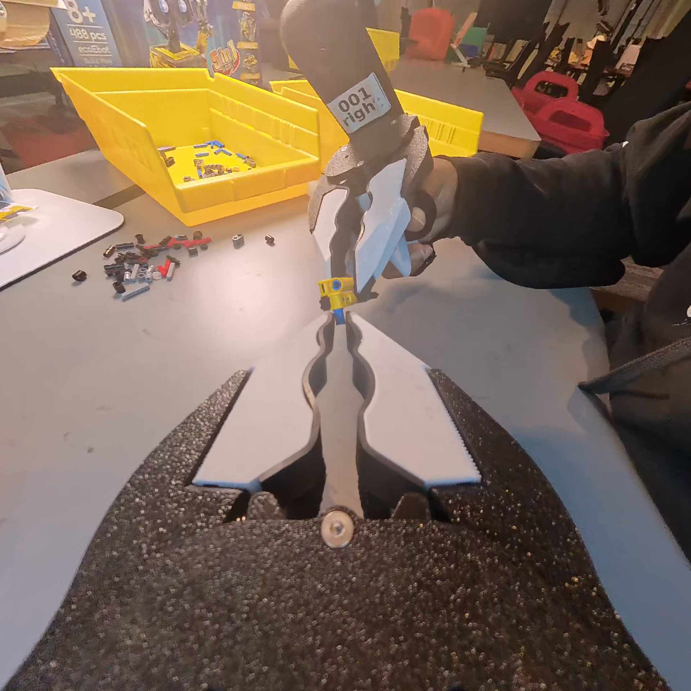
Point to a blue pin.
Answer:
(340, 317)

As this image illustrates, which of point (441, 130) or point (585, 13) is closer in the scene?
point (441, 130)

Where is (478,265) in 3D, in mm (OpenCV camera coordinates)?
(165, -98, 358)

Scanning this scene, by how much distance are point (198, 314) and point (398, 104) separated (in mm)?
236

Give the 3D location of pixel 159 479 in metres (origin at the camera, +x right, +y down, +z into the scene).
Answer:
(-0.041, 0.029, 0.064)

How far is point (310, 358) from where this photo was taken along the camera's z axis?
0.332 feet

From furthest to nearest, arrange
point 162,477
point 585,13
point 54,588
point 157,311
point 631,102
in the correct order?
point 585,13 → point 631,102 → point 157,311 → point 54,588 → point 162,477

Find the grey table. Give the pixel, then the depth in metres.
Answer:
[187, 355], 0.227 metres

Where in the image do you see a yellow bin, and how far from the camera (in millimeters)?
[239,187], 341 millimeters

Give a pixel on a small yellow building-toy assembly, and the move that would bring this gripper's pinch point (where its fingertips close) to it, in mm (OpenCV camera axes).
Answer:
[335, 292], offset (-5, -12, -8)

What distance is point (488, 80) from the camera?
47.12 inches

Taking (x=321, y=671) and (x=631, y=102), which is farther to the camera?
(x=631, y=102)

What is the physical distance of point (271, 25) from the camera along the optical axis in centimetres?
69.8

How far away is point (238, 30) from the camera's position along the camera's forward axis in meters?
0.51

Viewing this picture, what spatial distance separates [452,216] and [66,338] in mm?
342

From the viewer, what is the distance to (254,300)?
277mm

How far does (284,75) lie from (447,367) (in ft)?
3.05

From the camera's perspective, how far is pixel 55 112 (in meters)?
1.70

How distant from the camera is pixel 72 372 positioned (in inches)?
8.14

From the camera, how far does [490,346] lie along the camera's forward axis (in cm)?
26.8

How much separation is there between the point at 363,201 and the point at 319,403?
0.16 metres
